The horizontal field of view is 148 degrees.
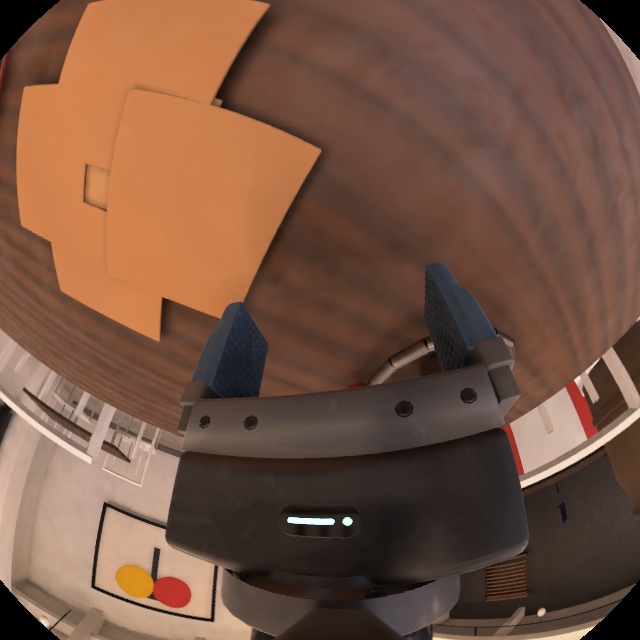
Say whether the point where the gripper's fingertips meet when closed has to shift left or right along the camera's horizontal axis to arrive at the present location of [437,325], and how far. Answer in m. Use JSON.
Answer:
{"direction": "right", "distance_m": 0.045}

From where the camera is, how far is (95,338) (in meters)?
0.228

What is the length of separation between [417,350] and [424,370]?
6.4 centimetres

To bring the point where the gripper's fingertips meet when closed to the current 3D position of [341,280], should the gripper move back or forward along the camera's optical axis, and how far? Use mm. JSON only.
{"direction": "forward", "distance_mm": 38}

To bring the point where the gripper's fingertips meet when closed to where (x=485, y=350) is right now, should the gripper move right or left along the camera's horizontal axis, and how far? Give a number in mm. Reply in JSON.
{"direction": "right", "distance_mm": 44}

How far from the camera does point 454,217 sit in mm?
131

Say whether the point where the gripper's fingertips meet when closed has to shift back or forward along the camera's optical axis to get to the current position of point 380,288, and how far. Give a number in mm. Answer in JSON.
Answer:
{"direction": "forward", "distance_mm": 41}

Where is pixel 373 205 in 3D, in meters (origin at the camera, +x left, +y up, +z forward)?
(-0.031, 0.066, 0.132)

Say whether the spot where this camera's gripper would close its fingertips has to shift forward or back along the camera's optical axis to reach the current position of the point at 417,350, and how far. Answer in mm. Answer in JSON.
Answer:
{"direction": "forward", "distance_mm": 39}

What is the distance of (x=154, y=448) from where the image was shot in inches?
75.86

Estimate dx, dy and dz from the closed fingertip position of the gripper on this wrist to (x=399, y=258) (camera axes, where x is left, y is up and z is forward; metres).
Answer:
(-0.044, 0.035, 0.024)

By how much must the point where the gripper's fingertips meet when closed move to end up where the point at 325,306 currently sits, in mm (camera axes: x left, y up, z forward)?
(5, 5, 54)

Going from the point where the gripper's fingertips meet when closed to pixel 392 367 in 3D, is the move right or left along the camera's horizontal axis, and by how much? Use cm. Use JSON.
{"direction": "right", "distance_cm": 4.7}

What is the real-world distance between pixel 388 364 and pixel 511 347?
111 millimetres

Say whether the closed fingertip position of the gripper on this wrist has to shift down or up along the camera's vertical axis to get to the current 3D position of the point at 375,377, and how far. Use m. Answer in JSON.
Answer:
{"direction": "down", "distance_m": 0.053}

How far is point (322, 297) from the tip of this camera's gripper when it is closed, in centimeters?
5.0

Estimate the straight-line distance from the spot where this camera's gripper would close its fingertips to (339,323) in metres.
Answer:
0.067

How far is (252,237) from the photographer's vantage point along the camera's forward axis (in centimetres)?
13.9

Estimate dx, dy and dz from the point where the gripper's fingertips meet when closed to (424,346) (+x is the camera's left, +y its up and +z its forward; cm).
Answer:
(-6.6, -2.5, 3.6)

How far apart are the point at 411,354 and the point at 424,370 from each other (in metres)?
0.063
